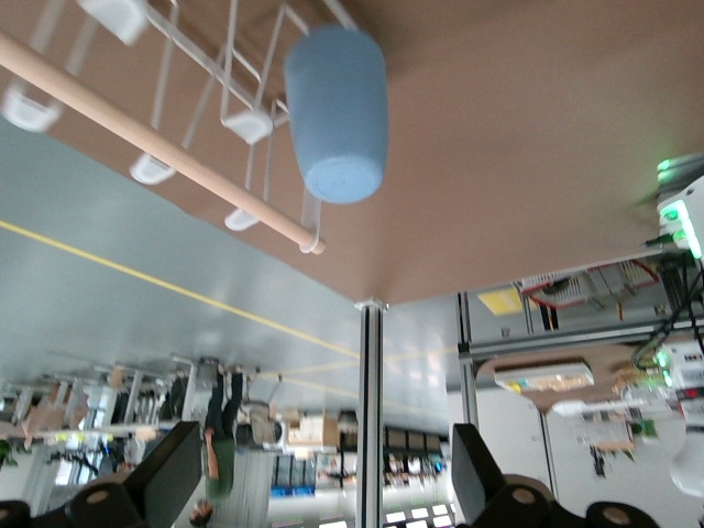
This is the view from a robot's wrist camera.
Q: Where in the image can you see the cup?
A: [338, 109]
Q: Checking: how far is point [461, 253] from my camera right now?
A: 28.4in.
Q: What is the Euclidean distance between point [447, 96] and point [391, 276]?
A: 17.4in.
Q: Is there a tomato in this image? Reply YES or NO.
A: NO.
